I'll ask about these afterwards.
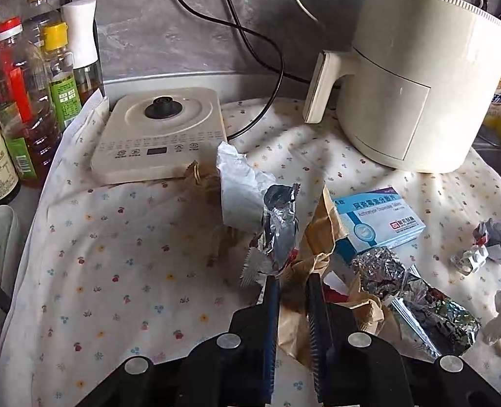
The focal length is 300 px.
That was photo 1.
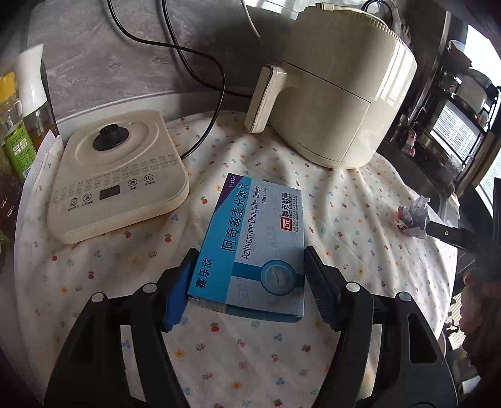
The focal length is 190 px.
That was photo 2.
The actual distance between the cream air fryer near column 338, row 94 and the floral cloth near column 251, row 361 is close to 30 centimeters.
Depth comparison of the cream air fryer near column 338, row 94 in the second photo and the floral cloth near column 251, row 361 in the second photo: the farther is the cream air fryer.
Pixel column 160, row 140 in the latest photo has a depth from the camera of 22 centimeters.
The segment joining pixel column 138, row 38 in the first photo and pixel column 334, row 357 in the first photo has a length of 51 centimeters.
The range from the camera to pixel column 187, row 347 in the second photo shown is 11 centimeters.
